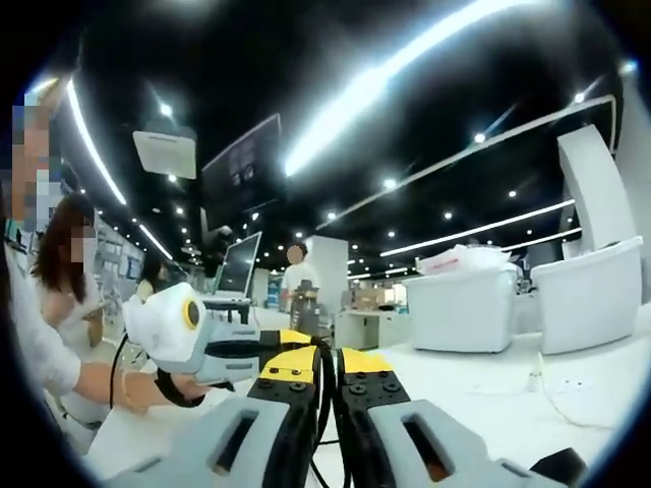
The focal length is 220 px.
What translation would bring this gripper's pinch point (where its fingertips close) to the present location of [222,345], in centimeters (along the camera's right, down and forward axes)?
(-12.9, 4.9, 5.5)

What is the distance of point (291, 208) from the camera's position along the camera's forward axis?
4.546 meters

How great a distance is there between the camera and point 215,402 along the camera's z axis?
252 millimetres

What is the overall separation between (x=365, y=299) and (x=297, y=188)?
8.483ft

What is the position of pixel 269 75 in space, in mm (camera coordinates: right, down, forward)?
(-659, -1679, 1566)

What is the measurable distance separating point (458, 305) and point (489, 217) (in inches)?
184.92

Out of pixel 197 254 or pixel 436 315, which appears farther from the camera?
pixel 197 254

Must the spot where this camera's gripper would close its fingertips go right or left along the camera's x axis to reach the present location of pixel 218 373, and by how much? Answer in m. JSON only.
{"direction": "left", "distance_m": 0.118}

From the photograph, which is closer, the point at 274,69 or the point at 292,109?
the point at 274,69

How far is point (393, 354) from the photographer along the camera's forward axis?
689 mm

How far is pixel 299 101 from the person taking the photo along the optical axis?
74.96 inches

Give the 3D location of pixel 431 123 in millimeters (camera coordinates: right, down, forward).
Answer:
(1199, -1515, 2178)

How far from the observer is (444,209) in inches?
162.00

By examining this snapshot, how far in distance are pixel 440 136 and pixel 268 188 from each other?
260.6cm

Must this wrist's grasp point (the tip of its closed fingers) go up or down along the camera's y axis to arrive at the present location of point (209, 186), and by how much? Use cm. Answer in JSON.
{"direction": "up", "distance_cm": 36.0}

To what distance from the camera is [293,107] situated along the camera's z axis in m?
1.975

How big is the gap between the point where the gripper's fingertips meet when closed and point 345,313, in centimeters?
389.0

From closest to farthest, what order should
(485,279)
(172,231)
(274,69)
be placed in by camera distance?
(485,279), (274,69), (172,231)

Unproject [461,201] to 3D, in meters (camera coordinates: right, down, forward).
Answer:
(2.522, -0.867, 3.732)

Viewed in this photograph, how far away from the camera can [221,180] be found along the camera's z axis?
889 mm

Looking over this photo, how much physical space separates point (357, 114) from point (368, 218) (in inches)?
110.63

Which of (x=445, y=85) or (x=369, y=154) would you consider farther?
(x=369, y=154)

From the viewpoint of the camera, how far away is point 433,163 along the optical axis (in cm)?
284.9

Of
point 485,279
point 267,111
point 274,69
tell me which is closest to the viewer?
point 485,279

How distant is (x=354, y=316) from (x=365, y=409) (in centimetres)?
396.5

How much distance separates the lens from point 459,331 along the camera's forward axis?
0.580m

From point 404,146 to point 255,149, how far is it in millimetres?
2509
